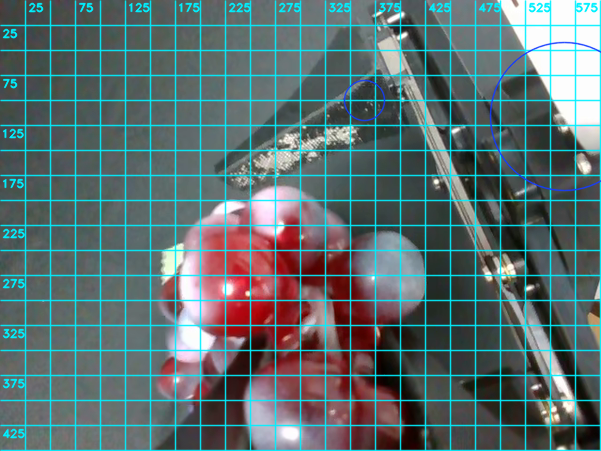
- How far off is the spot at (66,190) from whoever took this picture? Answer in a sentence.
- The image puts the spot at (66,190) at a depth of 427 millimetres.
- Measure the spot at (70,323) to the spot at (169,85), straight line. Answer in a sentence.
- The spot at (70,323) and the spot at (169,85) are 204 millimetres apart.
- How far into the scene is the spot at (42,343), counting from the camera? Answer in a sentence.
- The range from the camera to the spot at (42,343) is 391 millimetres.
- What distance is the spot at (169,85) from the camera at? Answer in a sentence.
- The z-distance from the camera to the spot at (169,85) is 473 millimetres.
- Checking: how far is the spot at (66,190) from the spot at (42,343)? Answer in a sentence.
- The vector from the spot at (66,190) to the spot at (42,343) has a length of 112 millimetres.
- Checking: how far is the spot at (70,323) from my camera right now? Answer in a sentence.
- Along the camera's viewing axis, the spot at (70,323) is 399 millimetres out.
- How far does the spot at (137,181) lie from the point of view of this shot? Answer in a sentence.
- The camera's distance to the spot at (137,181) comes out to 441 millimetres.
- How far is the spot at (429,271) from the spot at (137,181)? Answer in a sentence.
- As the crow flies, the spot at (429,271) to the spot at (137,181) is 243 millimetres.
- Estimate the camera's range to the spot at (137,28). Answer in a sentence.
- Measured from the camera, the spot at (137,28) is 484 millimetres away.
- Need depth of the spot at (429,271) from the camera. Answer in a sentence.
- The camera's distance to the spot at (429,271) comes out to 467 millimetres.
